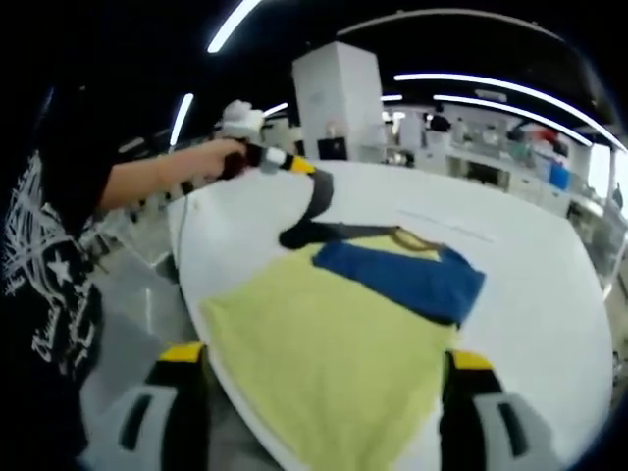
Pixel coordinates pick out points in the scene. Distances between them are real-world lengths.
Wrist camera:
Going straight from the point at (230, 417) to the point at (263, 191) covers 91.4 centimetres.
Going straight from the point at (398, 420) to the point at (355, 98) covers 327.8 centimetres.
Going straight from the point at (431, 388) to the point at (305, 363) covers 15.3 centimetres.
